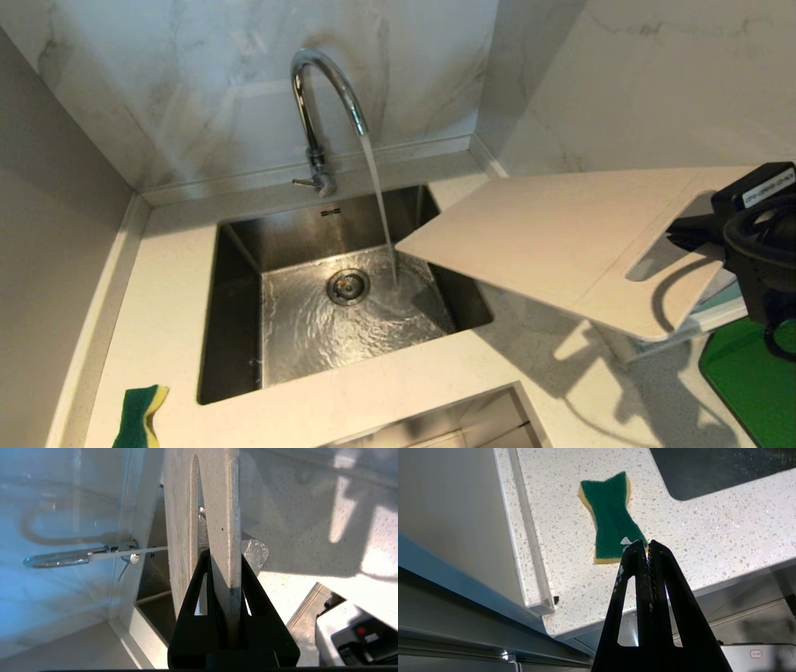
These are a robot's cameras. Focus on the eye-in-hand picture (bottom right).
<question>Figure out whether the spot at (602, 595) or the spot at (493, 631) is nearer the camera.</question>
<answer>spot at (493, 631)</answer>
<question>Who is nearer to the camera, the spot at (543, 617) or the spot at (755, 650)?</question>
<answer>spot at (543, 617)</answer>
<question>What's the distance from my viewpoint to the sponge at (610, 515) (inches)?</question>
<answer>13.0</answer>
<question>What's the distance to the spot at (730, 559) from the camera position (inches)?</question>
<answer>12.0</answer>
